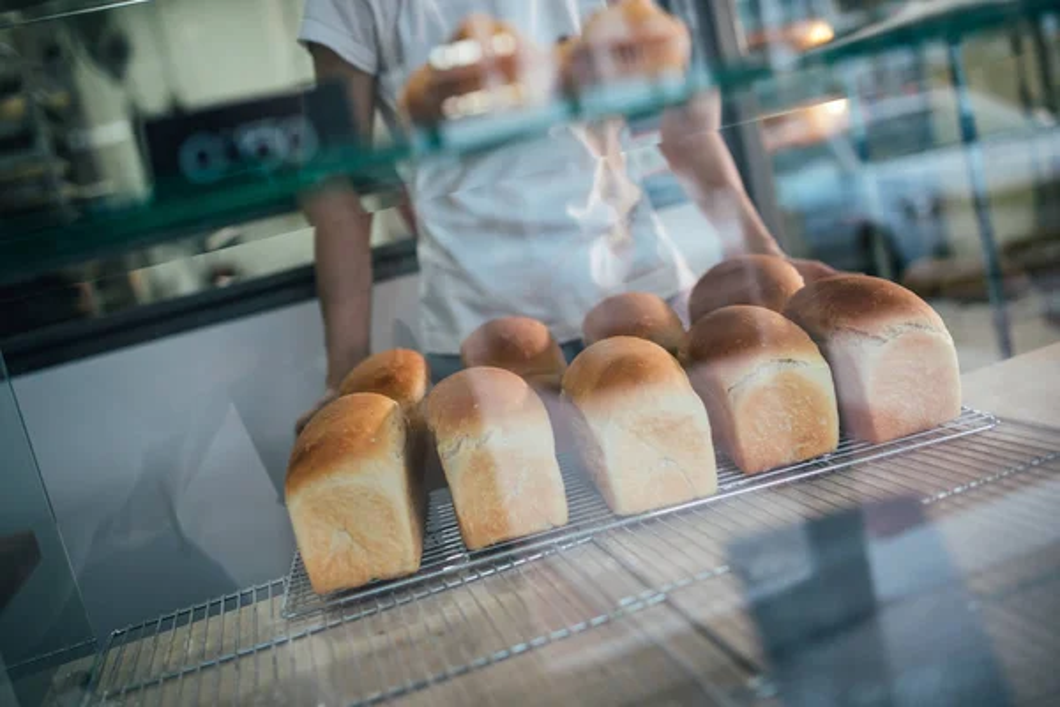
(1) Can you tell if the loaf of bread at pixel (x=355, y=494) is more than 2 meters away from the camera?
Solution: no
(2) Compute the depth of the spot at (x=1029, y=131) in camera coordinates. In metres, please. A rough figure will do.
Solution: 0.90 meters
(3) Not the pixel distance, the real one: how far is the loaf of bread at pixel (x=355, y=494) from the spot at (x=1020, y=121)? In metres, please. A rough figure will do.
Solution: 0.59 meters
(4) Which one's nearer, the spot at (x=1020, y=121) or the spot at (x=619, y=269)?
Solution: the spot at (x=1020, y=121)
(5) Find the distance between the spot at (x=126, y=407) and the camera. In metres, please. A rough figure will do.
Solution: 0.96 meters
